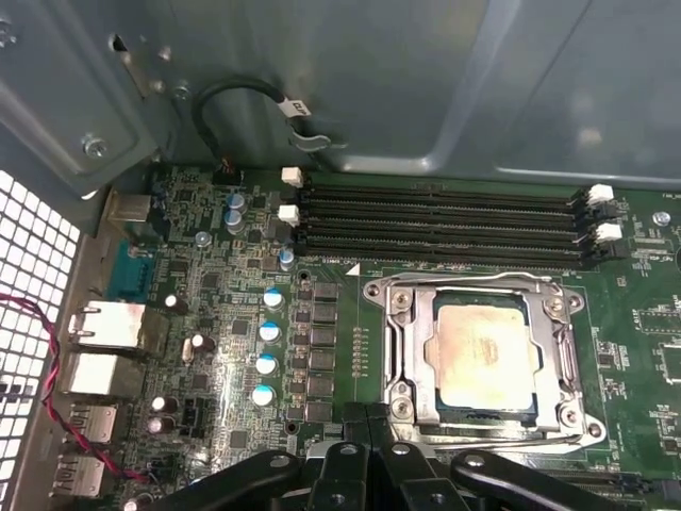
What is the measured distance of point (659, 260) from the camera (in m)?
0.20

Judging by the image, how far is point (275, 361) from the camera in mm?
177

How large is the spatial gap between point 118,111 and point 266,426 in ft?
0.43

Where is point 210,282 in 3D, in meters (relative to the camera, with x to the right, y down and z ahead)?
(-0.059, 0.010, 0.194)

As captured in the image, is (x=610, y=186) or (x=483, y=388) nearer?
(x=483, y=388)

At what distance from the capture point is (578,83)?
6.19 inches

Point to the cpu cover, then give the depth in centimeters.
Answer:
[399,351], 18.1 centimeters

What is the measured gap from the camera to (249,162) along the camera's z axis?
0.21 meters

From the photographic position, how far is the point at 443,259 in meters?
0.20

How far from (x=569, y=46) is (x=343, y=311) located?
0.13 m

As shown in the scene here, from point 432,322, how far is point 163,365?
0.12 metres

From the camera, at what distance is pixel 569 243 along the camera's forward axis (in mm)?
202

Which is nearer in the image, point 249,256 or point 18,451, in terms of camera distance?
point 18,451

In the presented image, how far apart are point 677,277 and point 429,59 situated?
16.1cm

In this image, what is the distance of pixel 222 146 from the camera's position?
0.20 m

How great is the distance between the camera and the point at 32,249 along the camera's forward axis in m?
0.14

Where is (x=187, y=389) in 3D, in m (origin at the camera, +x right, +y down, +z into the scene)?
(-0.063, 0.054, 0.178)

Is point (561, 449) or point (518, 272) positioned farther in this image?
point (518, 272)
